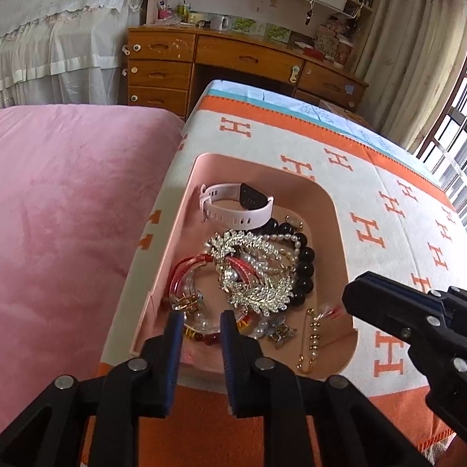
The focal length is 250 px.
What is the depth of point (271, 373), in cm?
7.1
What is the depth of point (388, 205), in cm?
29.2
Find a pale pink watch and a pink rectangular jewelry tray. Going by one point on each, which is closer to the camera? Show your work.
Pale pink watch: pixel (256, 216), depth ≈ 18.2 cm
Pink rectangular jewelry tray: pixel (300, 198), depth ≈ 22.7 cm
Comparison: 18.2 < 22.7
Closer: pale pink watch
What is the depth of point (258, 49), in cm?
80.7
